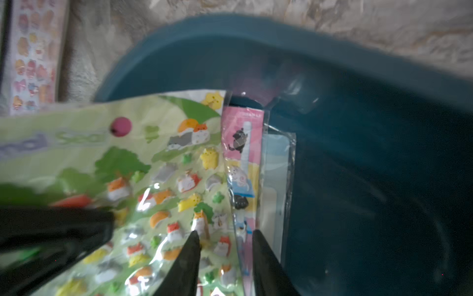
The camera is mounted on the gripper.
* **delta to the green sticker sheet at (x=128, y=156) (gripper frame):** 0.044 meters to the left, 0.051 meters up, 0.001 meters forward
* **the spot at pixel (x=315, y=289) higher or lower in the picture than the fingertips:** lower
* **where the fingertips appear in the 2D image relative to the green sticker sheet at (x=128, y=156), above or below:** below
